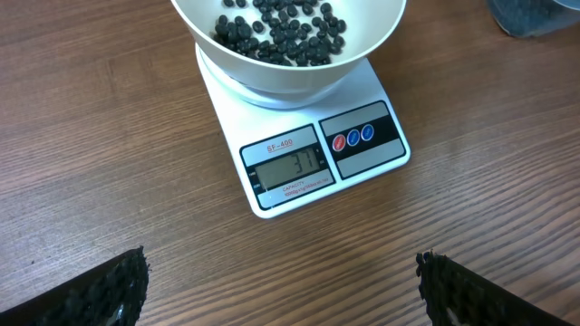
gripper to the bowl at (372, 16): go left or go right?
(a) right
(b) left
(a) right

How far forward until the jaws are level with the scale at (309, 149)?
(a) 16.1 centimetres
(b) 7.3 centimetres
(a) 16.1 centimetres

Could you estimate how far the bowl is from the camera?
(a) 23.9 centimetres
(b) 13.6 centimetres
(a) 23.9 centimetres

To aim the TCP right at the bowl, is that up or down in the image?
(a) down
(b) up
(b) up

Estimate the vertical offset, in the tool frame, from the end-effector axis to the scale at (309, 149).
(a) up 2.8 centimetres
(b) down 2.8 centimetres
(b) down 2.8 centimetres

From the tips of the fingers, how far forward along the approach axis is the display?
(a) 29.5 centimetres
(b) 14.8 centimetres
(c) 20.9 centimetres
(b) 14.8 centimetres

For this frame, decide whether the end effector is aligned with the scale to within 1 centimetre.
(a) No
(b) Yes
(a) No

